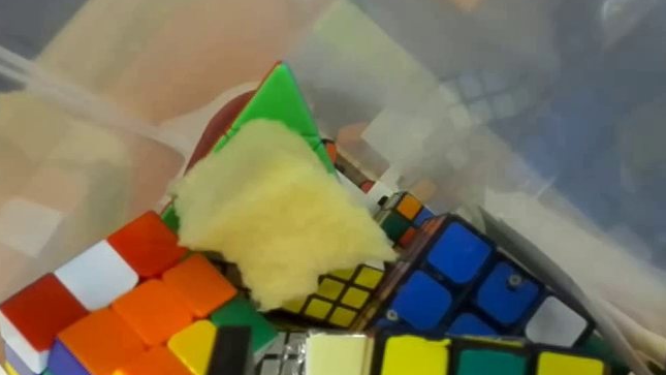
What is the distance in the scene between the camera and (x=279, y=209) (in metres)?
0.212

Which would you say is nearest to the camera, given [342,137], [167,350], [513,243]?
[167,350]

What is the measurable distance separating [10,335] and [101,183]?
0.059m

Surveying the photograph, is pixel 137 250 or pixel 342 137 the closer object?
pixel 137 250

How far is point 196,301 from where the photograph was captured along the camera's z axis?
226 millimetres

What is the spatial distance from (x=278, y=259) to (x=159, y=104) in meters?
0.080

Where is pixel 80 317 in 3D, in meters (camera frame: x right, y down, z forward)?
(-0.072, 0.037, 0.212)

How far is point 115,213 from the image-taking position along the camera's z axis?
0.254 metres

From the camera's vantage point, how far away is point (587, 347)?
230mm

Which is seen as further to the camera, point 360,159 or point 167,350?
point 360,159

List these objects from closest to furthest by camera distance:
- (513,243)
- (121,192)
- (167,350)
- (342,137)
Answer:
(167,350) < (513,243) < (121,192) < (342,137)

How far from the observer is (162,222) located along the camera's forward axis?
0.237 m

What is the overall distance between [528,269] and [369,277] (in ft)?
0.172

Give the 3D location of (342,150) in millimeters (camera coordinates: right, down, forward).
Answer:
(4, -17, 351)

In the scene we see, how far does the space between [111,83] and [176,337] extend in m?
0.076

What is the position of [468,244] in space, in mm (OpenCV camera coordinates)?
(41, 18, 231)

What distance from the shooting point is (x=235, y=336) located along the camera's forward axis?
14.5cm

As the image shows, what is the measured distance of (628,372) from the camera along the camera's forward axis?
0.827ft

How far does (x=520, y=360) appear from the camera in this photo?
17.4 cm

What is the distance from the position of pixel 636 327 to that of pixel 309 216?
99mm

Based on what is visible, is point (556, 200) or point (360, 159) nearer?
point (556, 200)

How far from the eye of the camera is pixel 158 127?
277 millimetres

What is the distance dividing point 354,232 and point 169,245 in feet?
0.203
